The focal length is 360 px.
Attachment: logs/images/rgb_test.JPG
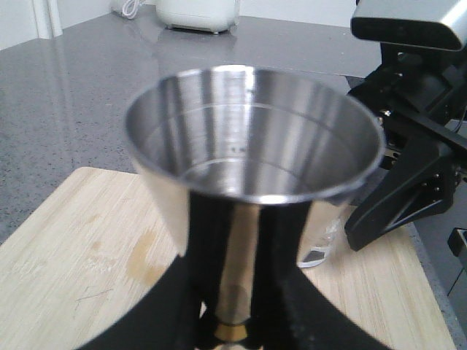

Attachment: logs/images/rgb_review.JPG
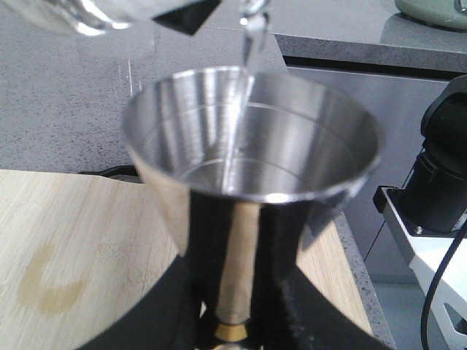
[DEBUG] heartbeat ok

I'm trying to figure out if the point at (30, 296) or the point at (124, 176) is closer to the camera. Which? point at (30, 296)
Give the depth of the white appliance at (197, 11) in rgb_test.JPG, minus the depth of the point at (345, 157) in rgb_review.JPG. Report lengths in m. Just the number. 0.790
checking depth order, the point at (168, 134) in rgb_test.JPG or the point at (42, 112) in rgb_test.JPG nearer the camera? point at (168, 134) in rgb_test.JPG
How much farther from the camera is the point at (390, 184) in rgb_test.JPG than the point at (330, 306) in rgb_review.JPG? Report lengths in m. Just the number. 0.141
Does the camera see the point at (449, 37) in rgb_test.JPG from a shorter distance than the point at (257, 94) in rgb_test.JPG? No.
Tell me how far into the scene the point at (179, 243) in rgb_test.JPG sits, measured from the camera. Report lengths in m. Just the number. 0.074
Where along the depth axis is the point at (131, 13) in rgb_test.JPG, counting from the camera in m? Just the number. 1.018
